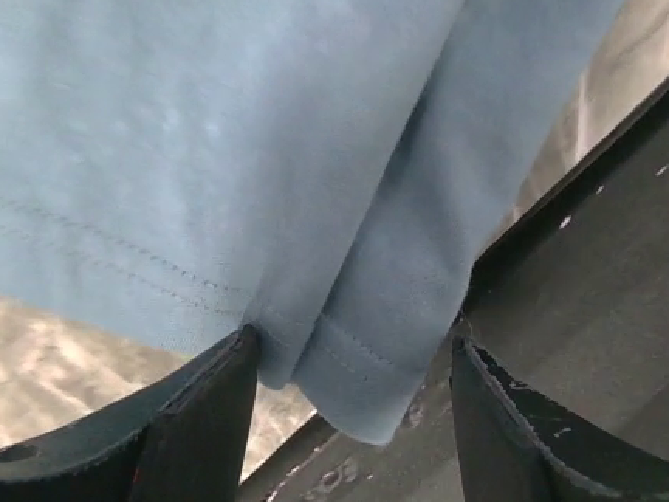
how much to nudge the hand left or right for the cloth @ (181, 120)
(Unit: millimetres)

Looks like 38 mm left.

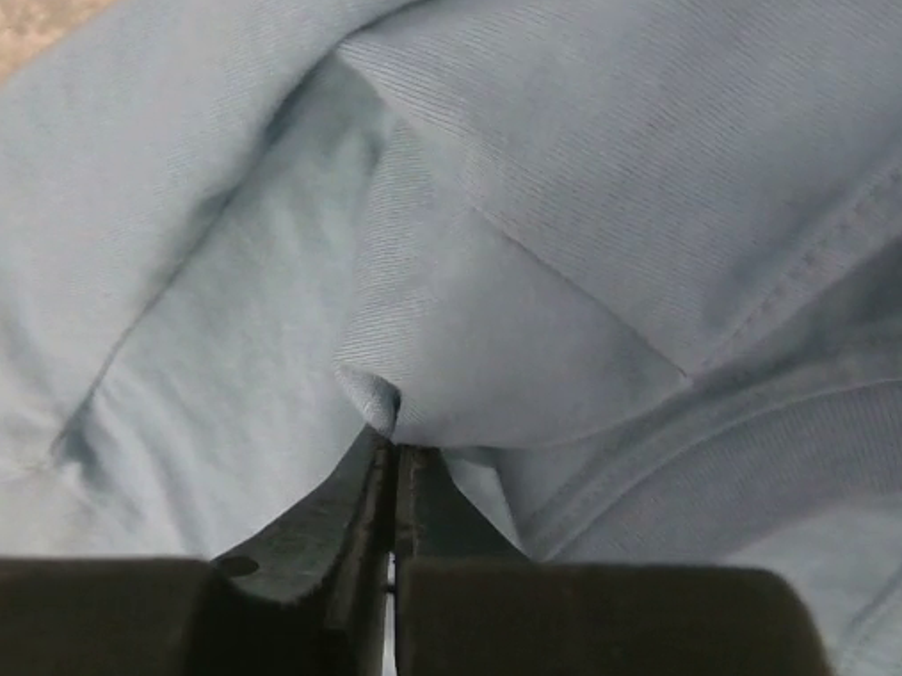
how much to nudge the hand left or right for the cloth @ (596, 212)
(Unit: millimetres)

Looks like 34 mm right.

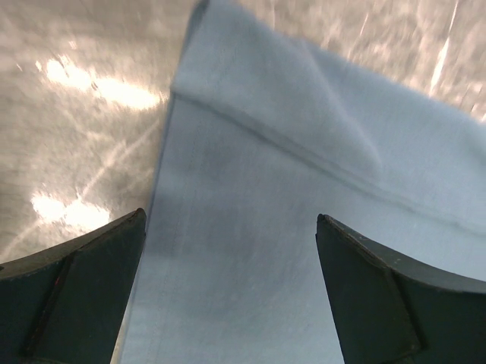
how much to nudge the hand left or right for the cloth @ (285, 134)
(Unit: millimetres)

Looks like 33 mm right.

